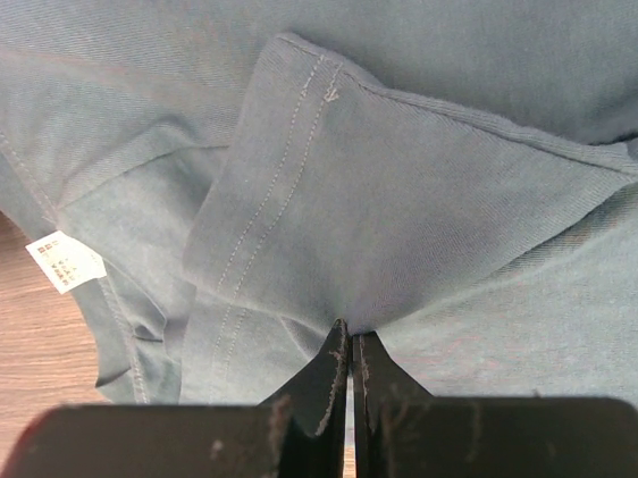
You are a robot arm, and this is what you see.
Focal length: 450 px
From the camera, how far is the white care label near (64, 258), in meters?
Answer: 0.199 meters
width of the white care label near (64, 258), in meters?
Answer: 0.021 meters
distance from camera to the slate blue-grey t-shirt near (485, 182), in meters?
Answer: 0.133 meters
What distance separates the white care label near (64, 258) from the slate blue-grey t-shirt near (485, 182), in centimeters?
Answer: 18.5 centimeters
